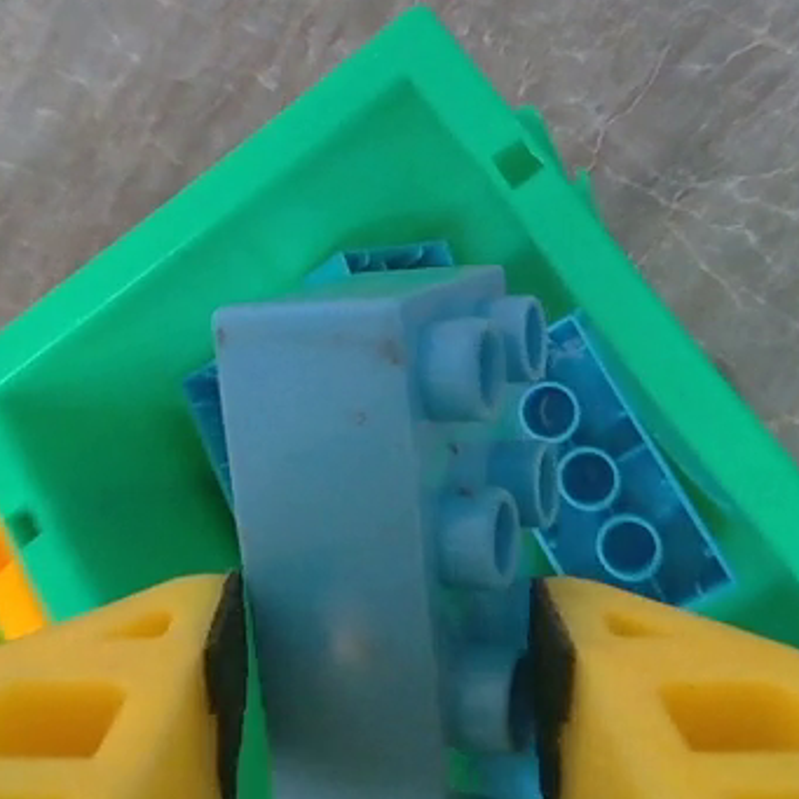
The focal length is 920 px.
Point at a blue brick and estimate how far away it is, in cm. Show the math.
Position in the image: (371, 387)
Edges: (244, 573), (519, 554)
Apparent size = √((519 - 244)² + (573 - 554)²) = 276 px
True size ≈ 2.6 cm
Depth = focal length · true size / apparent size = 920 · 2.6 / 276 = 8.7 cm
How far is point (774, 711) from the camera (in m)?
0.07
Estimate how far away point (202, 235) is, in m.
0.17
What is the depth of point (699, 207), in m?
0.22
